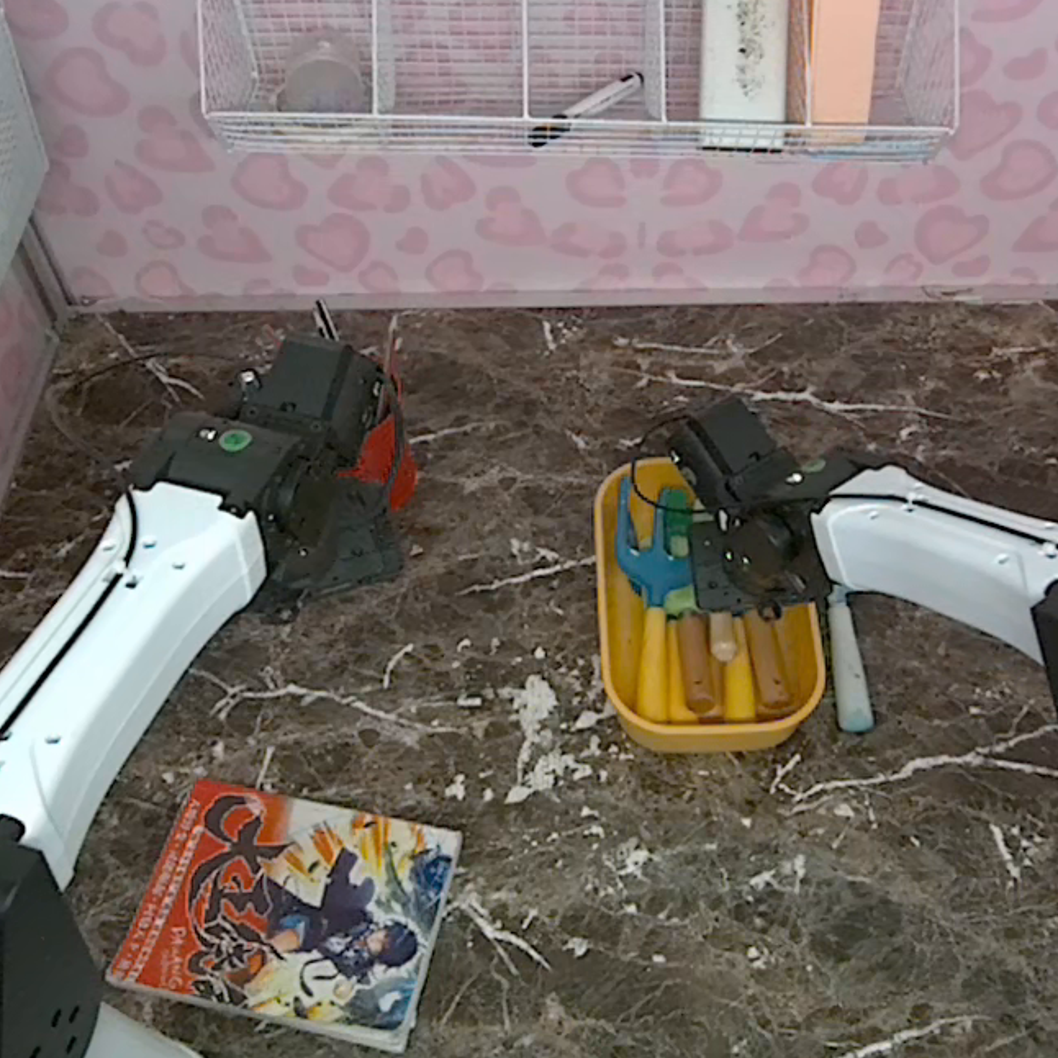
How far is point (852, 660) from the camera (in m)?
0.96
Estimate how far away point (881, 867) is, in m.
0.88
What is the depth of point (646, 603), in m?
0.98
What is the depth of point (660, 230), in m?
1.22
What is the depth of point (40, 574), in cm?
103.9
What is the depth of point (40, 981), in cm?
43.8
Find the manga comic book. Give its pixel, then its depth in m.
(289, 909), 0.847 m
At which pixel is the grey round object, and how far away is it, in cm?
(323, 84), 99.0 cm
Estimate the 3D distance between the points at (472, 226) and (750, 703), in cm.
54.4
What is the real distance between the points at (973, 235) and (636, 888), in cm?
71.5
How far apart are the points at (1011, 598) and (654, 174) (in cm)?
66.9
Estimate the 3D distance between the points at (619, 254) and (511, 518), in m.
0.32
